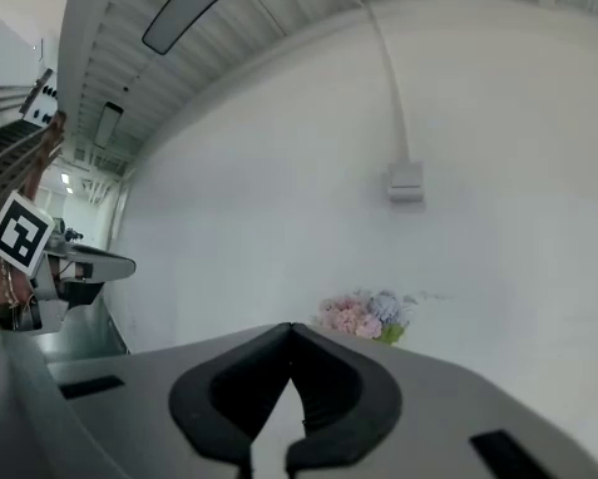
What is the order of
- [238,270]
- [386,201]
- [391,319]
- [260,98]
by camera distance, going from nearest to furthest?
1. [391,319]
2. [386,201]
3. [238,270]
4. [260,98]

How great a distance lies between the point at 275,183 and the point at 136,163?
335.0 cm

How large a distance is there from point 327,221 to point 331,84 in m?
0.577

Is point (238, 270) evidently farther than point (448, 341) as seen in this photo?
Yes

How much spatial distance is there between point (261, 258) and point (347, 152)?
17.61 inches

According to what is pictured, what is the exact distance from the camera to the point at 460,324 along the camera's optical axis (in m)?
0.328

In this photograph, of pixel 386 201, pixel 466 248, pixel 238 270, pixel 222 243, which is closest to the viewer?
pixel 466 248

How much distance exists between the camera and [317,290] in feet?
1.688

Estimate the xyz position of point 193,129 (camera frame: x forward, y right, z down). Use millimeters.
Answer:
(1247, -830, -864)

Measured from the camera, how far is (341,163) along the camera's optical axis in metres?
0.549

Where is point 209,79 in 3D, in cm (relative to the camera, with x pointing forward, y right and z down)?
(132.5, -81.8, -147.5)

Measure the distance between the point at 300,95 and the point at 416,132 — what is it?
530mm

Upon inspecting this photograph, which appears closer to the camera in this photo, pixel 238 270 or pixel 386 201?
pixel 386 201

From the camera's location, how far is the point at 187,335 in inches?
31.23

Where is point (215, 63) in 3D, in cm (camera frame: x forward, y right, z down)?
(115.2, -70.3, -148.2)

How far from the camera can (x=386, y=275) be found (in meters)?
0.433

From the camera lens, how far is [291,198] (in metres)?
0.621

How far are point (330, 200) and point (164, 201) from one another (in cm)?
130.9

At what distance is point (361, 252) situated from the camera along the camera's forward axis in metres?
0.475

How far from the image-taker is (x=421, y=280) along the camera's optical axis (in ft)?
1.282

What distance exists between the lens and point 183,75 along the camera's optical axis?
124.6cm

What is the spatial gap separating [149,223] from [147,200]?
14.97 inches

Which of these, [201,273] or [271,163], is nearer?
[271,163]
